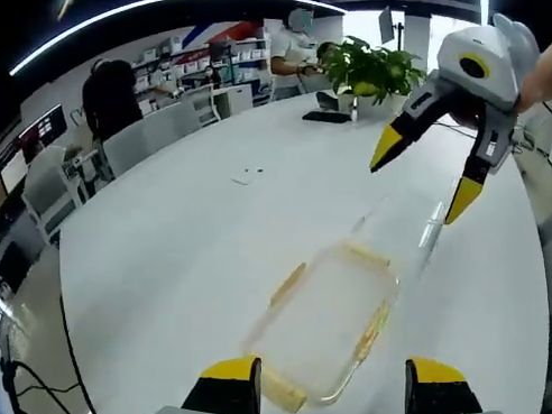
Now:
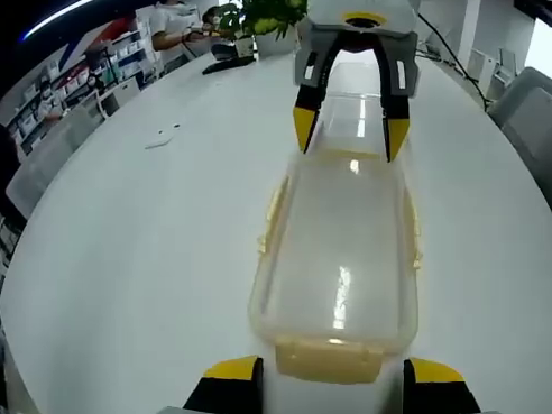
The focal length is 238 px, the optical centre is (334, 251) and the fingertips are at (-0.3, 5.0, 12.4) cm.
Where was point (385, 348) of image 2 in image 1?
[305, 394]
